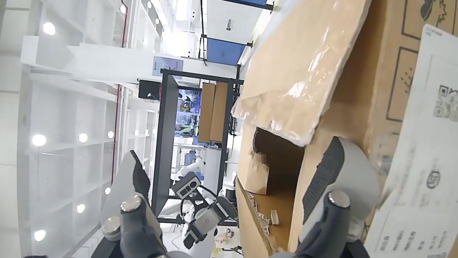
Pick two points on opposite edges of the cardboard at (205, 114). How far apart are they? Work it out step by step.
Real size: about 30.1 cm
Opposite edges: (203, 142), (209, 83)
Size in the image = sqrt((209 - 203)^2 + (142 - 83)^2) = 59 px
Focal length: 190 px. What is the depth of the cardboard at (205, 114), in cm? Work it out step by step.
Distance from the camera = focal length * real size / size in the image = 190 * 30.1 / 59 = 96.9 cm
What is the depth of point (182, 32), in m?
5.772
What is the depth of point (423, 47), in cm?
9.3
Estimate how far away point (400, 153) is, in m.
0.102
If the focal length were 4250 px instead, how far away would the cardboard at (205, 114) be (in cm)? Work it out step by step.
Distance from the camera = focal length * real size / size in the image = 4250 * 30.1 / 59 = 2168.2 cm
